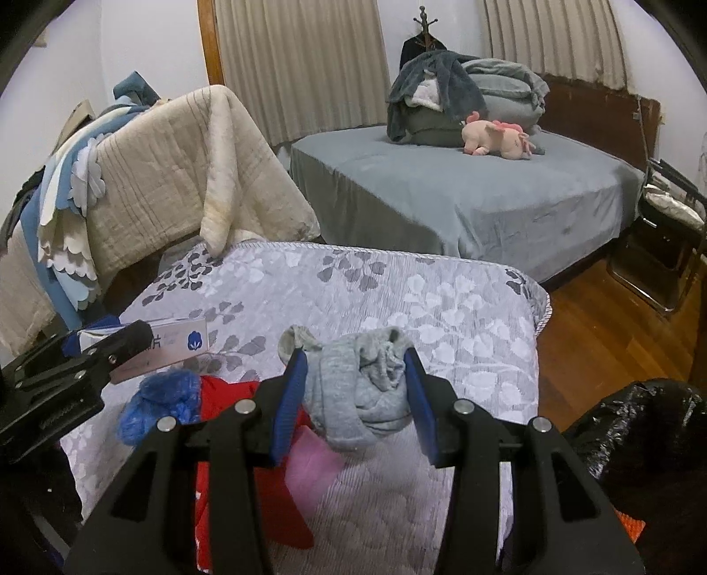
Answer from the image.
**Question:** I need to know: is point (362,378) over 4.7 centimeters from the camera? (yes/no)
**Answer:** yes

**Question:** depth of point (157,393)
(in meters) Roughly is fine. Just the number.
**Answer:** 0.17

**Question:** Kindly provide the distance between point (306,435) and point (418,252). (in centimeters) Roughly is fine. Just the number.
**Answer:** 49

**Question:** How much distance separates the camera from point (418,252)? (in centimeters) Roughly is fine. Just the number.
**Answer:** 58

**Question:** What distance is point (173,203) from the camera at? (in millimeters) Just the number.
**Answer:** 417

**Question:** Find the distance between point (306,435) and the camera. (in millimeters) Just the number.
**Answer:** 156

